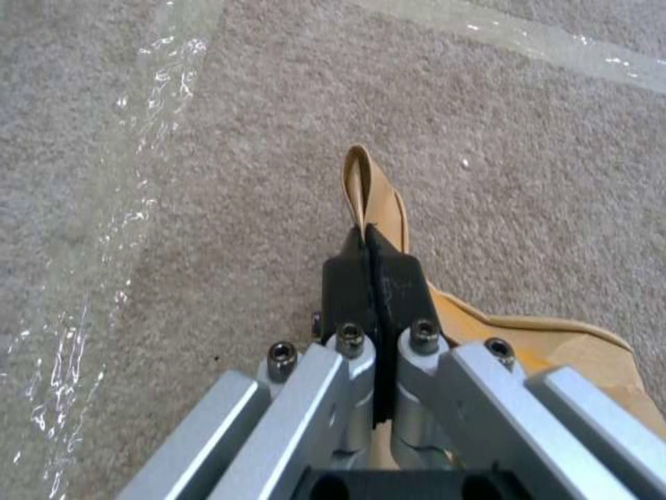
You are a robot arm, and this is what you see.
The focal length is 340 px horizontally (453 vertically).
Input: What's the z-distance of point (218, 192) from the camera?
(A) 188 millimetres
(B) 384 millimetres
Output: (A)
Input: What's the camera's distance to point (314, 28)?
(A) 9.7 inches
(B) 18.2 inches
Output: (A)
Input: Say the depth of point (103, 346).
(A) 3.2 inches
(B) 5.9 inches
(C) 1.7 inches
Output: (B)
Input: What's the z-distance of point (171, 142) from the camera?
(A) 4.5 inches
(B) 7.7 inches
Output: (B)
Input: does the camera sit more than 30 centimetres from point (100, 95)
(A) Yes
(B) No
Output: (B)
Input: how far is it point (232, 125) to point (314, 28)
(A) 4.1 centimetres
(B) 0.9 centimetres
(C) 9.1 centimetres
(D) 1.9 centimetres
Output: (C)
